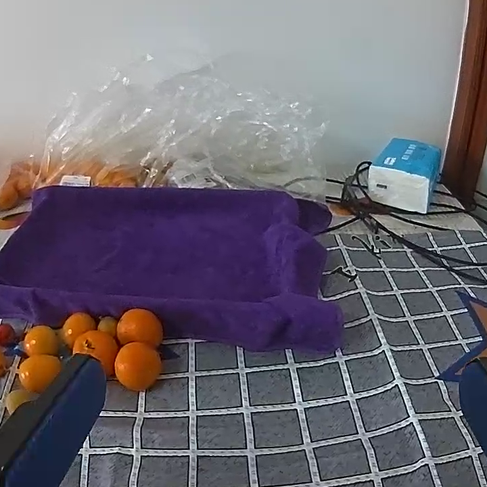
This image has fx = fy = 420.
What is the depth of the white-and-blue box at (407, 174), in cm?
59.2
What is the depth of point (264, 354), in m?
0.359
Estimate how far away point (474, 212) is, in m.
0.607
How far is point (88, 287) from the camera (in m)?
0.408
